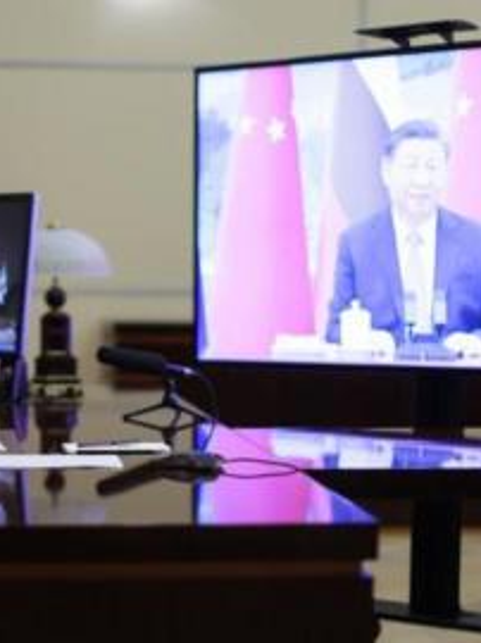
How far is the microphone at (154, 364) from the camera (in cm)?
269.7
